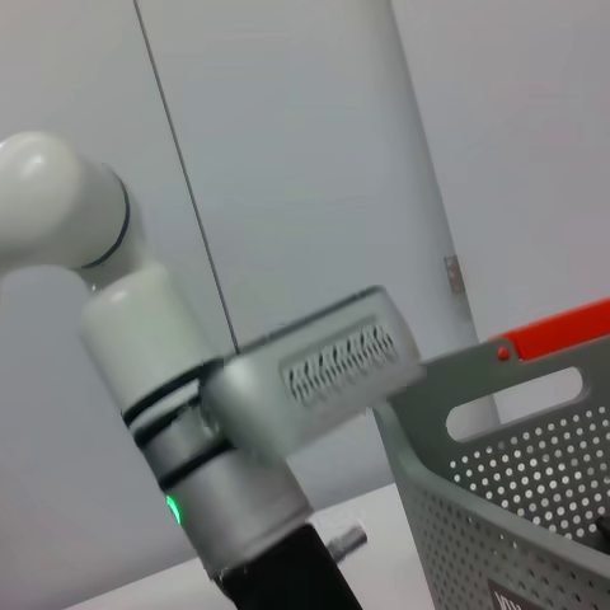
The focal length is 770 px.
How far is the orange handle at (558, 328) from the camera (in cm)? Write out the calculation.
True span ≈ 2.5 cm
Edge pixels: (554, 315), (565, 347)
Span in pixels = √((565 - 554)² + (347 - 315)²) = 34 px
Distance = focal length × true span / span in pixels = 770 × 2.5 / 34 = 56.6 cm
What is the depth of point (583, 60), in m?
0.660
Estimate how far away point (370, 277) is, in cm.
86.5
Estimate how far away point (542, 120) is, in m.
0.707
